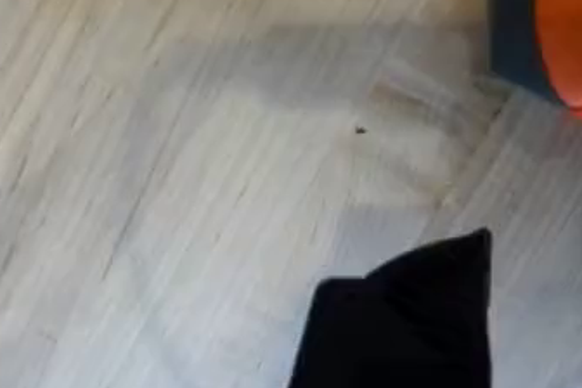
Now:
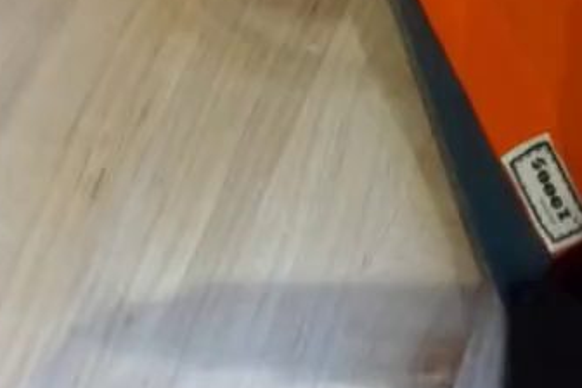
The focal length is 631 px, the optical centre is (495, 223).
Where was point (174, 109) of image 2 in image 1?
out of view
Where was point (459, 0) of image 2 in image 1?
out of view
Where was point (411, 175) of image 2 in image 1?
out of view
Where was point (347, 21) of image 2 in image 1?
out of view
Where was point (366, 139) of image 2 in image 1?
out of view
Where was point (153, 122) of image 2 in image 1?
out of view
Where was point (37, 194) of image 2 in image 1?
out of view
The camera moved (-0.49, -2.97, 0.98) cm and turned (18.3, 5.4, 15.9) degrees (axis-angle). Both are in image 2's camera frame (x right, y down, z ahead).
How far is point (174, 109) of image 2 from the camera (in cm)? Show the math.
Match in image 1: out of view, so can't triangulate
Depth by eye ~ 25.4 cm
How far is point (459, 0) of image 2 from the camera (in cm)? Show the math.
Match in image 1: out of view, so can't triangulate
Depth by eye ~ 21.7 cm
